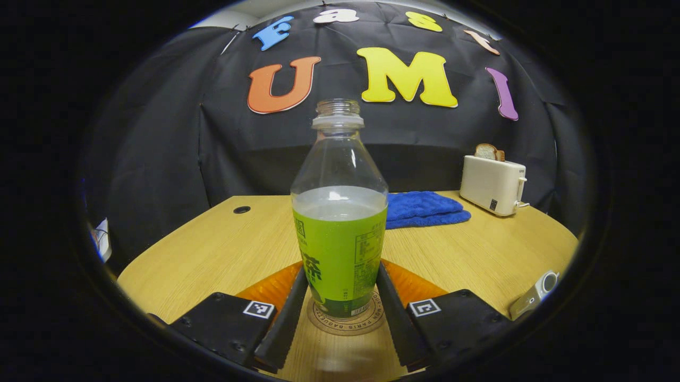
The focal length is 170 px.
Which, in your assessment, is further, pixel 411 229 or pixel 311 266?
pixel 411 229

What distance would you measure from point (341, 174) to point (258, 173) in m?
0.538

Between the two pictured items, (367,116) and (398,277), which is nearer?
(398,277)

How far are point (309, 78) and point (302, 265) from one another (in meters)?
0.600

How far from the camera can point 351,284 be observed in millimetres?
95

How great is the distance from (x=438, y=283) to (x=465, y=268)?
5.7 centimetres

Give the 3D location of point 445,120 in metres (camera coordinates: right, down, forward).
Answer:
(0.359, -0.288, 0.440)

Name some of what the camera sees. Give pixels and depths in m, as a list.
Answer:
- round brown coaster [348, 321]: 0.116 m
- green label [341, 251]: 0.086 m

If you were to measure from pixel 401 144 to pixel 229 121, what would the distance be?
2.028 ft

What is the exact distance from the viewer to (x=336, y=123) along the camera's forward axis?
0.085m

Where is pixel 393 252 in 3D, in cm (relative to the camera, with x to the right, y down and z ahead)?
(8.3, 9.9, 23.7)

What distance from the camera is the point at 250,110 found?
18.58 inches

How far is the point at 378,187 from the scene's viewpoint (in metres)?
0.091

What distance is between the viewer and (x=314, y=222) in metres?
0.084

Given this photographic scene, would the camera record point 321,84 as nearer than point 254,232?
No

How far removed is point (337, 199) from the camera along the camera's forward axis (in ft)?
0.271

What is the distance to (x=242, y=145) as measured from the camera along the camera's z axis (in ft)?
1.654

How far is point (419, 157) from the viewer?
0.486m
